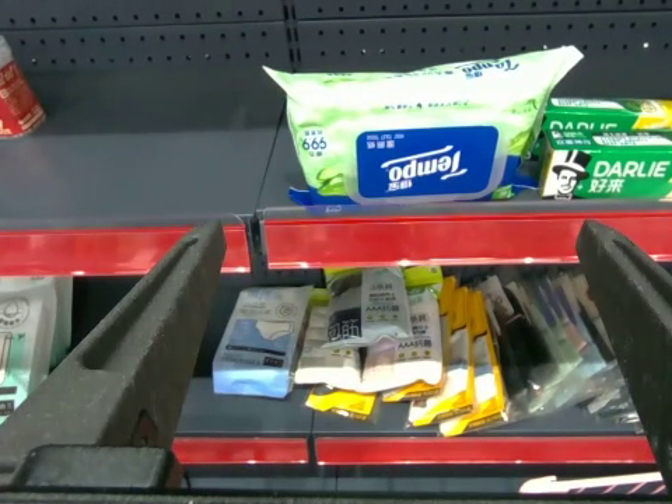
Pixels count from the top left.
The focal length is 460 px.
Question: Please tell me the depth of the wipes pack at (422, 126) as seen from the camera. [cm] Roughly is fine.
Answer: About 29 cm.

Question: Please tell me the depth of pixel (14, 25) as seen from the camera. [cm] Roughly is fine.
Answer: About 58 cm.

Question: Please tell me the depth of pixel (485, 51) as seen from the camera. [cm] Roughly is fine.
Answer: About 56 cm.

